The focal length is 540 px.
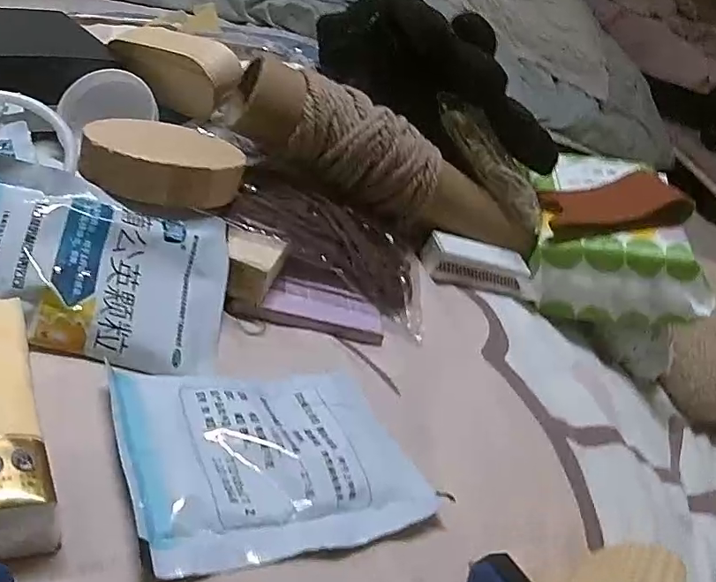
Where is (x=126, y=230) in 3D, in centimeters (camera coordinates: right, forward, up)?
(-7.7, 17.2, 2.3)

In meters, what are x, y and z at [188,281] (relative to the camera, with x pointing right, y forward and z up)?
(-0.058, 0.181, 0.004)

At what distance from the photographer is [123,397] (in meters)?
0.139

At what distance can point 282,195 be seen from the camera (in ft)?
0.779

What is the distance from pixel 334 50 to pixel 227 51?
160 millimetres

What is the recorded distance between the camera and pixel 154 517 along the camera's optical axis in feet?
0.376

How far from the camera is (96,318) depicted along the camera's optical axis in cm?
15.5

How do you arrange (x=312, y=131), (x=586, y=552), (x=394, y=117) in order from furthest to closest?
(x=394, y=117), (x=312, y=131), (x=586, y=552)

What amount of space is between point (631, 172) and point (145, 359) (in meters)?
0.326

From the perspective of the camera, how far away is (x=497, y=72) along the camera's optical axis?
0.934 feet

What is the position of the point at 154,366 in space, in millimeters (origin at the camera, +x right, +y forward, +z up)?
(-65, 164, -24)

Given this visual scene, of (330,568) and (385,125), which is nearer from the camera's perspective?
(330,568)

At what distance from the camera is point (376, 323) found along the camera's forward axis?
0.755 feet

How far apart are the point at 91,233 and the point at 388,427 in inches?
4.86

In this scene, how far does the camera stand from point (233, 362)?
18.5cm

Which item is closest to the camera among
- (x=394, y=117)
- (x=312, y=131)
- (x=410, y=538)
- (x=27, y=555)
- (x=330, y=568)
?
(x=27, y=555)

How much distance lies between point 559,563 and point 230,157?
0.201 metres

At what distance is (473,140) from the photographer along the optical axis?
0.987ft

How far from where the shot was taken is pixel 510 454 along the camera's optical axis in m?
0.210

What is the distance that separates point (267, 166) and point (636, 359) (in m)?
0.260

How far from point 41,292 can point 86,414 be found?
1.63 inches

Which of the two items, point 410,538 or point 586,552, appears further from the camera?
point 586,552

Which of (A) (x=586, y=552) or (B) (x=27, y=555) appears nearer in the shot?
(B) (x=27, y=555)
